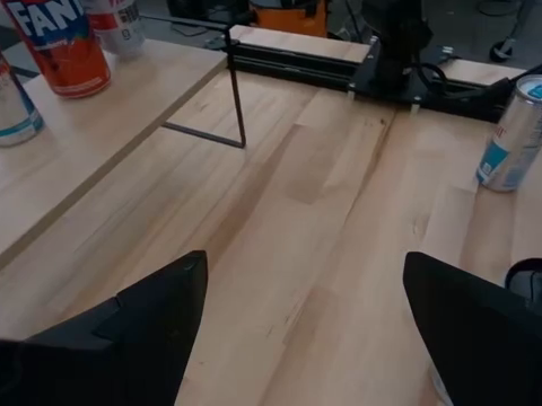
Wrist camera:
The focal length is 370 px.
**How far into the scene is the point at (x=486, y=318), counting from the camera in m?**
Around 0.07 metres.

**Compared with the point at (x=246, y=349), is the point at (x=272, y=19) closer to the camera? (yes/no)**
No.

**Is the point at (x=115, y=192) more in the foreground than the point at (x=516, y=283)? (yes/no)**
No.

